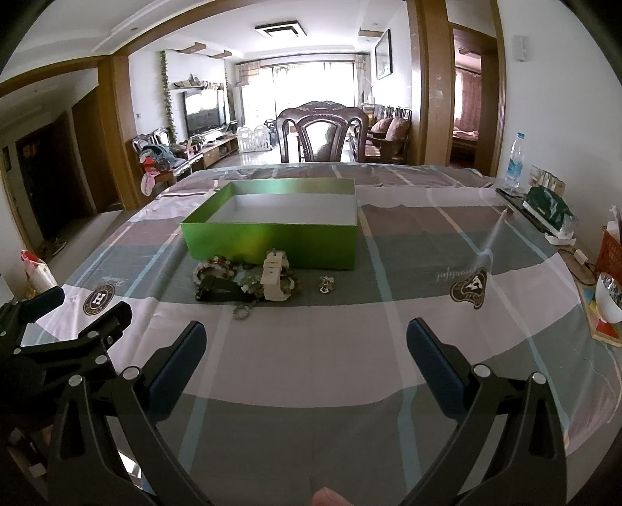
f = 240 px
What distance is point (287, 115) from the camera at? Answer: 103.6 centimetres or so.
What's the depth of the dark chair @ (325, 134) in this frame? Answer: 106.3 centimetres or so.
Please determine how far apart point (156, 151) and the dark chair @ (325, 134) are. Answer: It's about 269.0 centimetres.
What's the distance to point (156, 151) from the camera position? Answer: I'd say 253.5 centimetres.
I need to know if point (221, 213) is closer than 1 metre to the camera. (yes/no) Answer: Yes.
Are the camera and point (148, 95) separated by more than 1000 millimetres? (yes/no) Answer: Yes.
